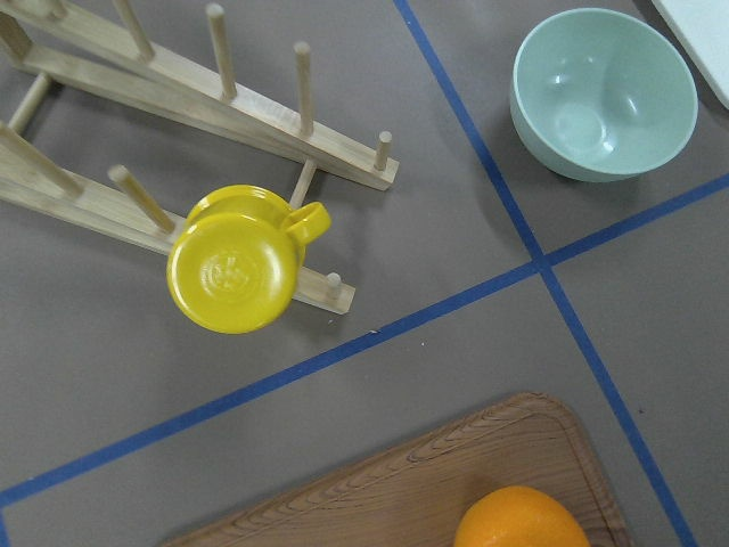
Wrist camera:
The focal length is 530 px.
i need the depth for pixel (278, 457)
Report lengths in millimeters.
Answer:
Approximately 313 millimeters.
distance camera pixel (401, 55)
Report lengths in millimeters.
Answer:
385 millimeters from the camera.
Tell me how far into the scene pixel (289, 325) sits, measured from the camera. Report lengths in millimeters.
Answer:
Roughly 332 millimeters.
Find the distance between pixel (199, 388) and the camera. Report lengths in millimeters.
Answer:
320 millimeters from the camera.
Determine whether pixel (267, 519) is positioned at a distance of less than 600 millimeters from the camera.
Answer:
yes
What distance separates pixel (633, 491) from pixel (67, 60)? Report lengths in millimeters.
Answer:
Looks like 459 millimeters.
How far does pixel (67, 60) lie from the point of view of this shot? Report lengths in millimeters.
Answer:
356 millimeters or so.
